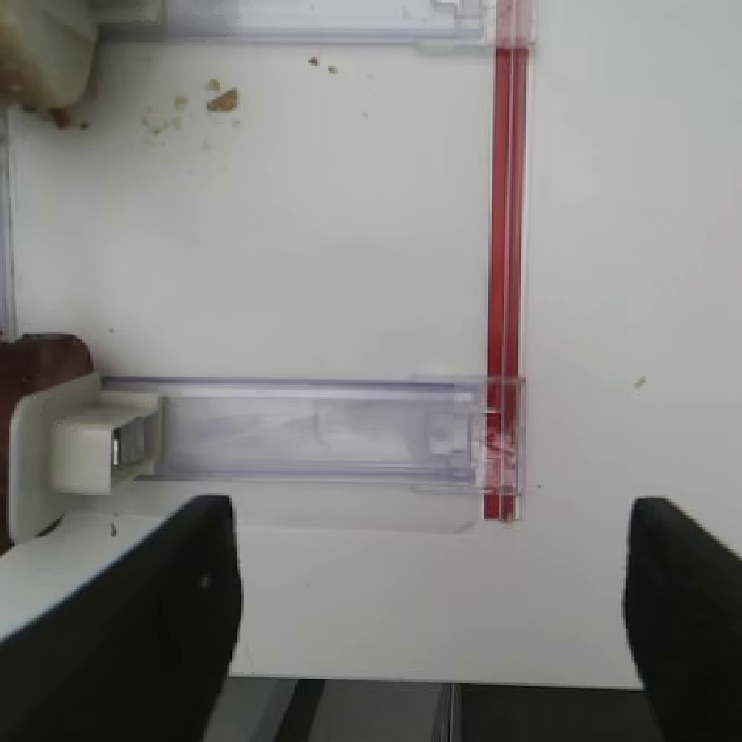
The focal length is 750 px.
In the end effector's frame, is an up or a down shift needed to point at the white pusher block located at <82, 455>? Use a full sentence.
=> In the gripper's frame, the vertical direction toward the white pusher block located at <82, 455> is down.
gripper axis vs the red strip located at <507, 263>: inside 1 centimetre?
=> No
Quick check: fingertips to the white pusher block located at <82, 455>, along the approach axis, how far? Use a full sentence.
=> Measured along the approach axis, the fingertips are short of the white pusher block located at <82, 455> by 83 millimetres.
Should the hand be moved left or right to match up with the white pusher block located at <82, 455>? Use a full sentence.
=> To grasp the white pusher block located at <82, 455>, the jaws have to slide left.
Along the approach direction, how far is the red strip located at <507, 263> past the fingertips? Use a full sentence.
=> Depth-wise, along the approach, the red strip located at <507, 263> lies in front of the fingers by 136 millimetres.
